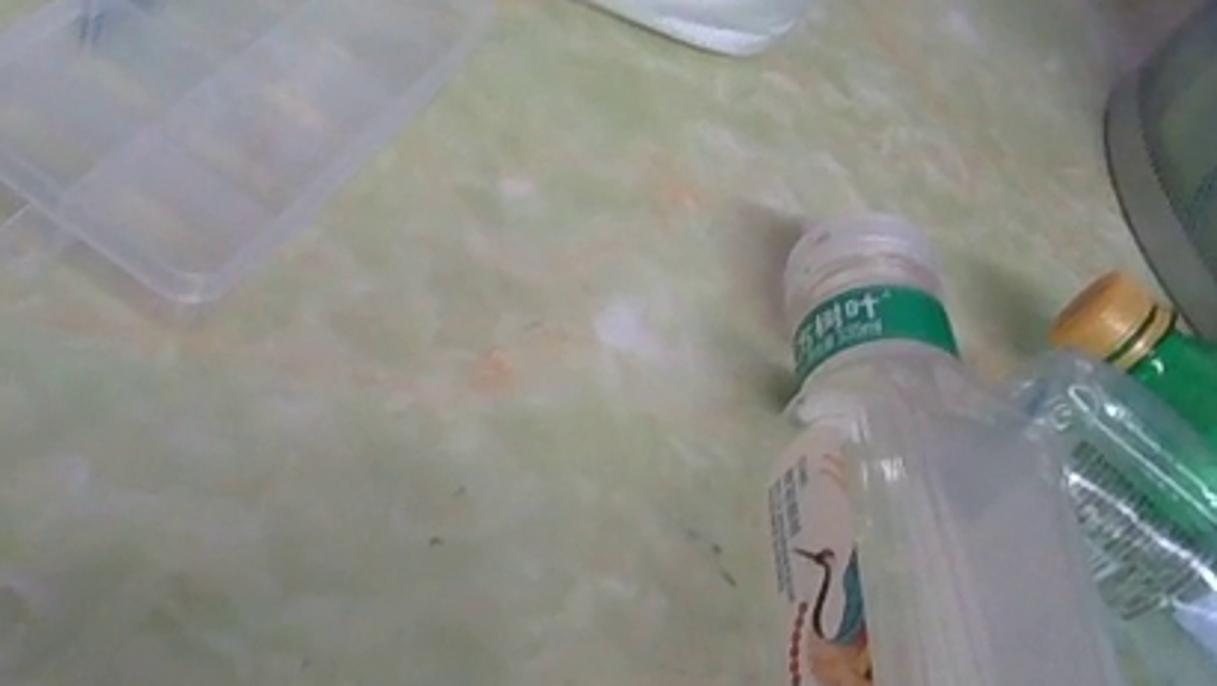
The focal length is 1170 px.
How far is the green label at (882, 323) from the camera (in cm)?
27.7
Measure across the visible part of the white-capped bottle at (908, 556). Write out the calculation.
Physical size: about 6.4 cm
Edge pixels: (780, 595), (1070, 508)
Size in pixels = sqrt((1070 - 780)^2 + (595 - 508)^2) = 303 px
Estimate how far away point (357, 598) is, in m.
0.23
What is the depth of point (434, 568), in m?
0.24
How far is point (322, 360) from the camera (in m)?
0.25
